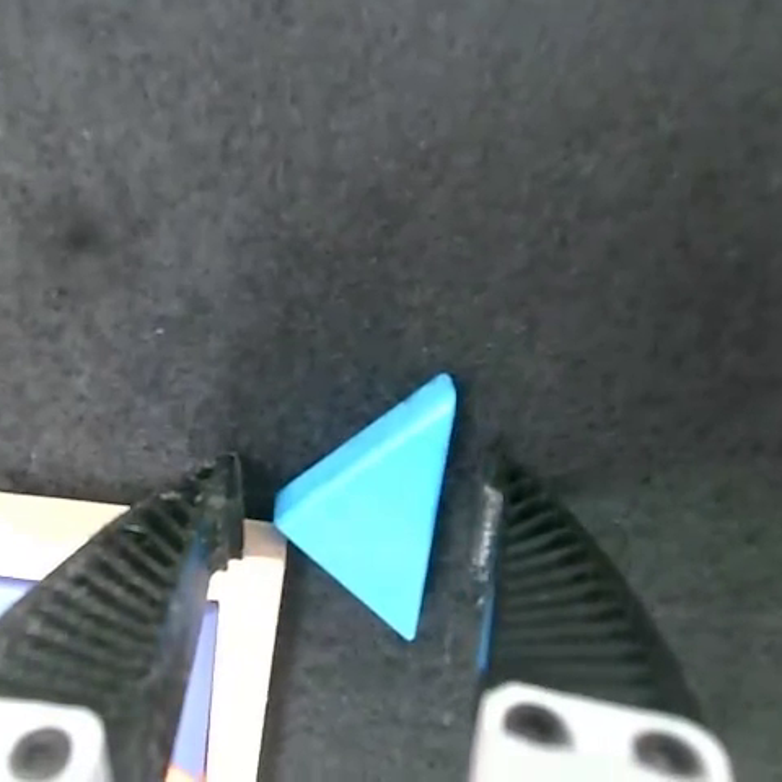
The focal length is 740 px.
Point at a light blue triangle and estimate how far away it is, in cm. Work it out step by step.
Position in the image: (359, 512)
Endpoints: (290, 483), (438, 509)
Span in pixels = √((438 − 290)² + (509 − 483)²) = 150 px
Physical span ≈ 2.4 cm
Depth = focal length × physical span / span in pixels = 740 × 2.4 / 150 = 11.8 cm
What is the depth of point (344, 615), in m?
0.14
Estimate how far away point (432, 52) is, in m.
0.09
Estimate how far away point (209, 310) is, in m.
0.10
